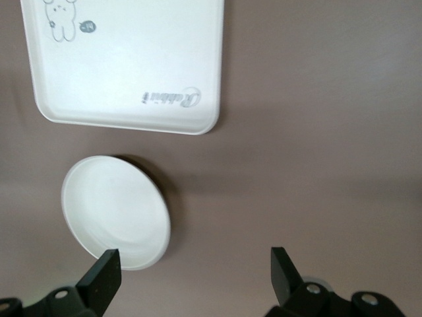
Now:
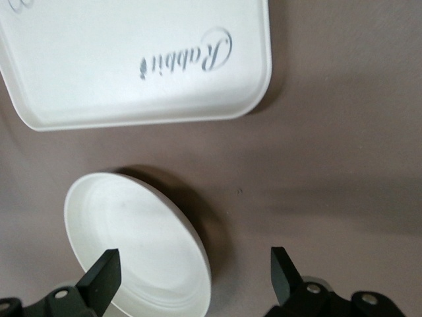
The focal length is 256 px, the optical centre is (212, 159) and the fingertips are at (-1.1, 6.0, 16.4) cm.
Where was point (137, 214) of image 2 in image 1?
[121, 188]
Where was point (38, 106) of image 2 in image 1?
[57, 105]
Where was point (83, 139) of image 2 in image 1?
[89, 132]
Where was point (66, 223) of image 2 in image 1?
[63, 194]
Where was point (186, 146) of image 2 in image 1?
[165, 147]
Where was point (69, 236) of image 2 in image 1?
[64, 204]
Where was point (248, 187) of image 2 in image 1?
[199, 176]
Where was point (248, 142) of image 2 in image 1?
[203, 149]
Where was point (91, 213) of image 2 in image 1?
[84, 186]
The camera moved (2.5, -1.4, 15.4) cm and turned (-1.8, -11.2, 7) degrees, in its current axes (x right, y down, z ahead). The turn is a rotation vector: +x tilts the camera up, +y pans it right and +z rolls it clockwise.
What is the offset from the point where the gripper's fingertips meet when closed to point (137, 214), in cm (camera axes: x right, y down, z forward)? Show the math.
In image 1: (121, 188)
Lens distortion: small
Corrected for the turn = (121, 188) rotated by (1.8, 11.2, -7) degrees = (178, 186)
Parallax in x = 178 - 137 = 41 px
Pixels from centre = 178 - 212 = -34 px
Depth = (focal length · move right - pixels from centre · move ahead) / parallax = (256 · 2.5 - (-34) · 15.4) / 41 = (640 - (-523.6)) / 41 = 1163.6 / 41 = 28.4 cm
Right of the camera = (x - centre x) · depth / focal length = (137 - 212) · 28.4 / 256 = -8.3 cm
Down from the camera = (y - centre y) · depth / focal length = (214 - 159) · 28.4 / 256 = 6.1 cm
From the fingertips = (right, down, depth) - fingertips = (-8.3, 6.1, 28.4) - (-1.1, 6.0, 16.4) = (-7.2, 0.1, 12.0) cm
Is that point where the fingertips would close? no
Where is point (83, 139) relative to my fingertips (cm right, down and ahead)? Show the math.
In image 1: (89, 132)
Lens distortion: small
Corrected for the turn = (89, 132) rotated by (1.8, 11.2, -7) degrees = (143, 137)
Parallax in x = 143 - 83 = 60 px
Pixels from centre = 143 - 212 = -69 px
Depth = (focal length · move right - pixels from centre · move ahead) / parallax = (256 · 2.5 - (-69) · 15.4) / 60 = (640 - (-1062.6)) / 60 = 1702.6 / 60 = 28.4 cm
Right of the camera = (x - centre x) · depth / focal length = (83 - 212) · 28.4 / 256 = -14.3 cm
Down from the camera = (y - centre y) · depth / focal length = (139 - 159) · 28.4 / 256 = -2.2 cm
From the fingertips = (right, down, depth) - fingertips = (-14.3, -2.2, 28.4) - (-1.1, 6.0, 16.4) = (-13.2, -8.2, 12.0) cm
Is that point where the fingertips would close? no
